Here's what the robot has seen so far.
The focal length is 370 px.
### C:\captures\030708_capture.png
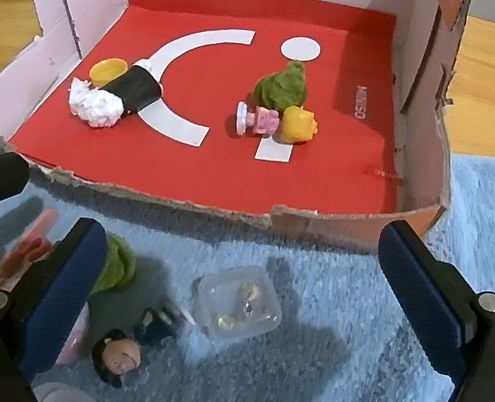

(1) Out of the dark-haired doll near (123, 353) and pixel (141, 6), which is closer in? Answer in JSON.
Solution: {"value": "dark-haired doll near (123, 353)"}
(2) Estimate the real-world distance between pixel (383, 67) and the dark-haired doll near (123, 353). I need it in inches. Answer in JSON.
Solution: {"value_in": 10.3}
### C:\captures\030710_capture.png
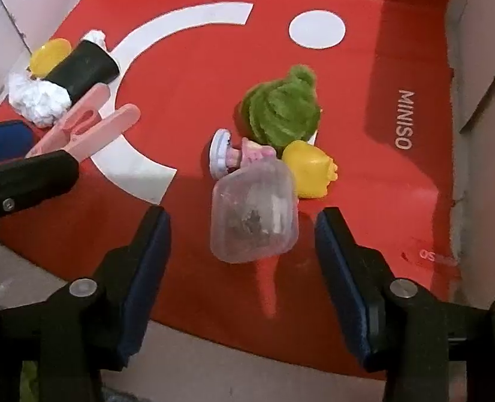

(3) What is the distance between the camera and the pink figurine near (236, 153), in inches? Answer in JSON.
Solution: {"value_in": 5.7}
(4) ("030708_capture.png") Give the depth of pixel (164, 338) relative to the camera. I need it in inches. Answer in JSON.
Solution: {"value_in": 6.3}
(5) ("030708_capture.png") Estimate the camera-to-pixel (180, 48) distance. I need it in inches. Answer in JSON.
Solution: {"value_in": 11.1}
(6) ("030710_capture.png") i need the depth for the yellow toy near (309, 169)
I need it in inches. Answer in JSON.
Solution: {"value_in": 5.3}
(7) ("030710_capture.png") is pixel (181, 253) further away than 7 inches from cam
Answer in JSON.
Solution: {"value": false}
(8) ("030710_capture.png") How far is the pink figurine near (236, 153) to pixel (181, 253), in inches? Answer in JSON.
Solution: {"value_in": 1.8}
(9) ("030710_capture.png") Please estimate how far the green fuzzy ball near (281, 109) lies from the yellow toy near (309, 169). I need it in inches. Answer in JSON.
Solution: {"value_in": 1.0}
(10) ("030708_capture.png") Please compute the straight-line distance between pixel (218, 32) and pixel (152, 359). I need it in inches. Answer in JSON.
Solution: {"value_in": 10.1}
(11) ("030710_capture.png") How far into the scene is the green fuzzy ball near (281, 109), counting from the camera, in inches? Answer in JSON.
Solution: {"value_in": 5.3}
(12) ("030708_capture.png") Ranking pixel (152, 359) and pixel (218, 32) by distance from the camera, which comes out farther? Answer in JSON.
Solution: {"value": "pixel (218, 32)"}
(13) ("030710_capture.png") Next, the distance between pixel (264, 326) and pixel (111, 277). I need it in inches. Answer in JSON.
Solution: {"value_in": 2.5}
